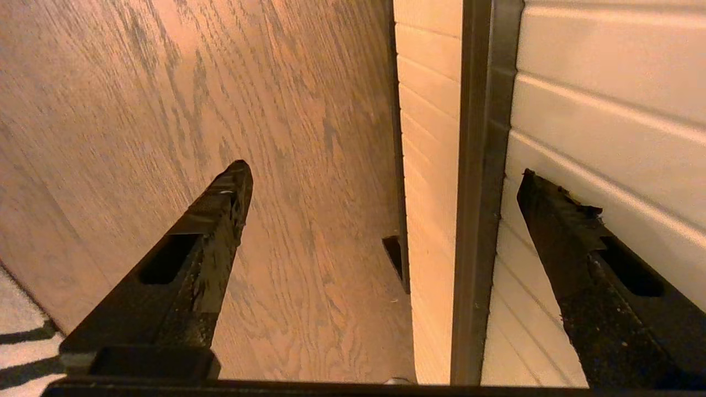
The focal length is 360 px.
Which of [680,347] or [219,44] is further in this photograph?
[219,44]

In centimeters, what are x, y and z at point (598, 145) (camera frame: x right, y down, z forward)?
(6.8, -1.5, 9.9)

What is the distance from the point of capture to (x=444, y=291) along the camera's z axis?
0.28 meters

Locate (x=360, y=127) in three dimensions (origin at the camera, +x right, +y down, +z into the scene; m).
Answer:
(0.007, -0.085, 0.418)

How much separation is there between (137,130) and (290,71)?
0.552 feet

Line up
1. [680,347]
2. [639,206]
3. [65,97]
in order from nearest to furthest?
[680,347], [639,206], [65,97]

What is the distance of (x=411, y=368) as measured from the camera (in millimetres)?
674

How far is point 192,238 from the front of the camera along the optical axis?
9.0 centimetres

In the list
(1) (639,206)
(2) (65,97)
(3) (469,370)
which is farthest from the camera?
(2) (65,97)

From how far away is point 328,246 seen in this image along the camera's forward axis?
19.31 inches

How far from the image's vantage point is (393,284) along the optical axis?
1.819ft

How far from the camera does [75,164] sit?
363 mm

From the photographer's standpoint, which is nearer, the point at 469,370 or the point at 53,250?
the point at 469,370

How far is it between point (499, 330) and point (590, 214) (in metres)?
0.11

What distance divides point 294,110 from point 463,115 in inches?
10.66

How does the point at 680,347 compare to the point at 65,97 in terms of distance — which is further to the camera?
the point at 65,97

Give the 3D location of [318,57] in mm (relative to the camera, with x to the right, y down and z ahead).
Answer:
(-38, -148, 368)

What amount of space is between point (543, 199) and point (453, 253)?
0.14m

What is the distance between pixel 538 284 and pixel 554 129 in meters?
0.06

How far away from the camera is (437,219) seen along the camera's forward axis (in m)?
0.26

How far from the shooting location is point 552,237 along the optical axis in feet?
0.34

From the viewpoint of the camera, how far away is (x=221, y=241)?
9.8 cm

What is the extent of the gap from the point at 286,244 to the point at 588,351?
0.41 m
